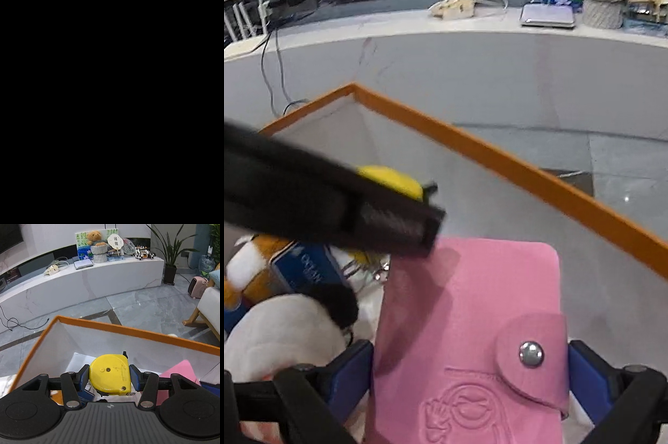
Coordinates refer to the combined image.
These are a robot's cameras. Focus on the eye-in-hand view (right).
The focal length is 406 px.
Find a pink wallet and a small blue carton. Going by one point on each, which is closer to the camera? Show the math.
Pink wallet: at (471, 336), depth ~ 12.9 cm
Small blue carton: at (305, 267), depth ~ 24.0 cm
Depths: 12.9 < 24.0
Answer: pink wallet
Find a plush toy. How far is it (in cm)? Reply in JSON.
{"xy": [273, 325], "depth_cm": 19.0}
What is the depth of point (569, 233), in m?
0.192
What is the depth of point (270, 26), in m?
1.148
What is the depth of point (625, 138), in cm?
109.0
